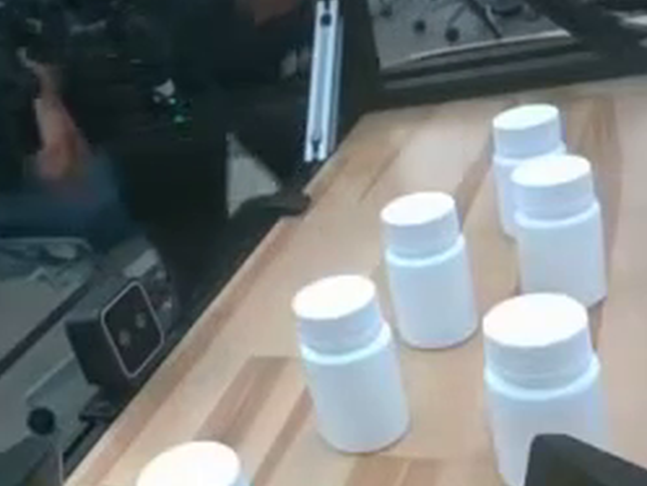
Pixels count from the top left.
Q1. Out of the point at [476, 55] and the point at [531, 409], which is closer in?
A1. the point at [531, 409]

Q2. Estimate the distance that separates the point at [531, 409] and the point at [320, 139]. Report lengths in centimeters.
A2. around 47.0 centimeters

Q3. Please tell me the depth of the point at [554, 474] as seen from the camera. Report lengths in centimeters.
A3. around 10.1 centimeters

Q4. Of the point at [619, 479] and the point at [424, 71], which is a longer way from the camera?
A4. the point at [424, 71]

Q5. What depth would a depth sensor at the camera report for the point at [320, 139] (centimeters)?
A5. around 74.3 centimeters

Q6. Give an estimate of the distance between the point at [424, 71] and the point at [554, 474]. Report lengths in centimeters.
A6. around 74.6 centimeters

Q7. Less than 34 centimeters from the camera: is that where the point at [235, 469] is? Answer yes or no.
A7. yes

